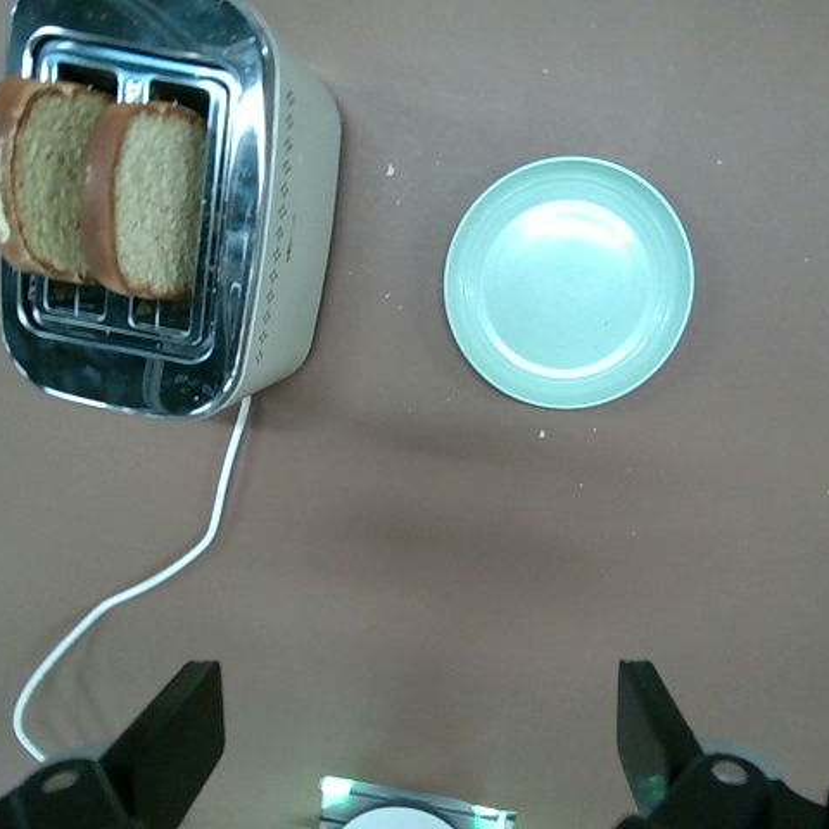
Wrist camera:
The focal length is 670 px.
**Question:** For the quickest grab of the mint-green plate at (x=569, y=272), should the gripper parked at the right or left edge of the picture be used?
**Answer:** right

**Question:** Which side of the image, right or left, is nearer to the mint-green plate at (x=569, y=272)?
**Answer:** right

